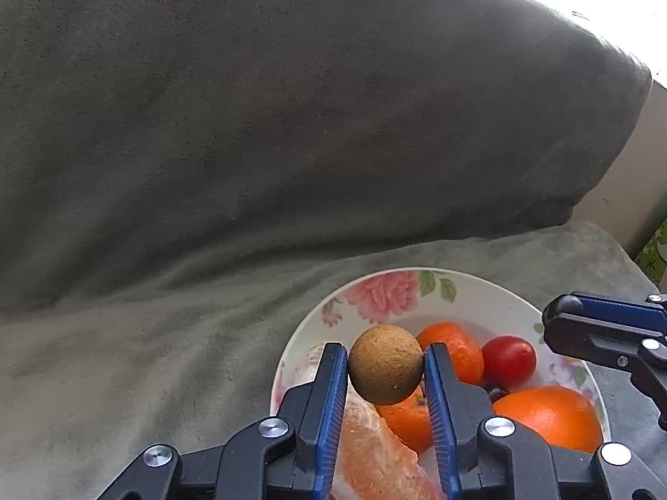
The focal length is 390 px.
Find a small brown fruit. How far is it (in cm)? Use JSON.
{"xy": [385, 357], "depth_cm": 11.5}
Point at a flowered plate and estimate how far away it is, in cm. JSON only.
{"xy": [409, 298], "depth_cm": 22.0}
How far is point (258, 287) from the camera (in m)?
0.224
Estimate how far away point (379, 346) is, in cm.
11.8
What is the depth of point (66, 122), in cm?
13.0
